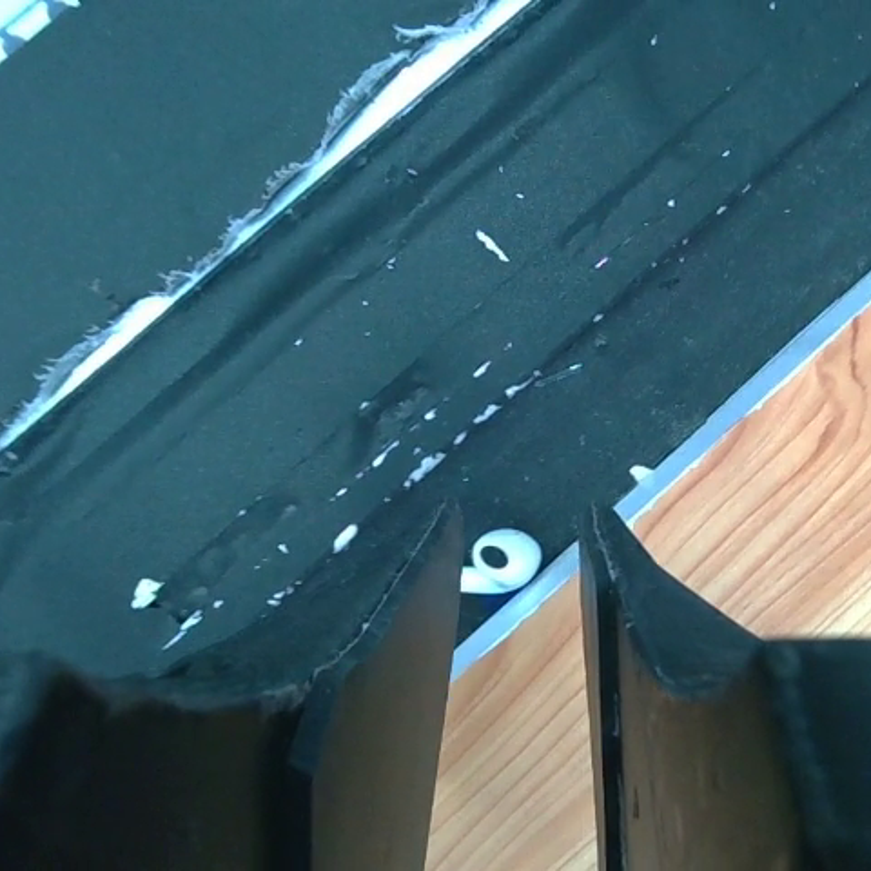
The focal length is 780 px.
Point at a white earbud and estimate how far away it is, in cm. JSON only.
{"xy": [505, 554], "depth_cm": 17.8}
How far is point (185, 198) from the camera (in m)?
0.15
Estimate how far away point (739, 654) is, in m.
0.08
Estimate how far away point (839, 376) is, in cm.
18.3
